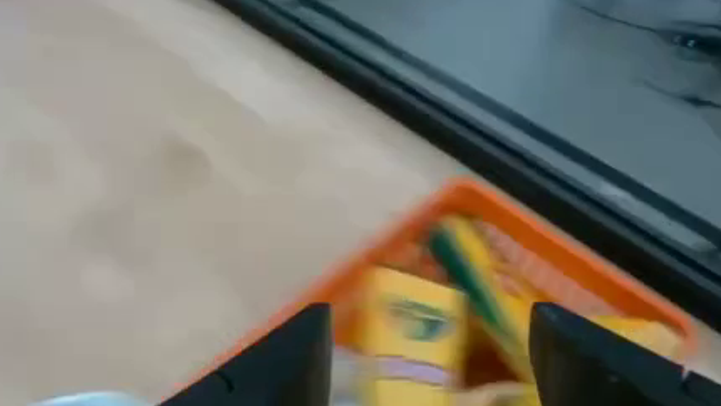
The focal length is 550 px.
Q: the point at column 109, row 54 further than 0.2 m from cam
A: Yes.
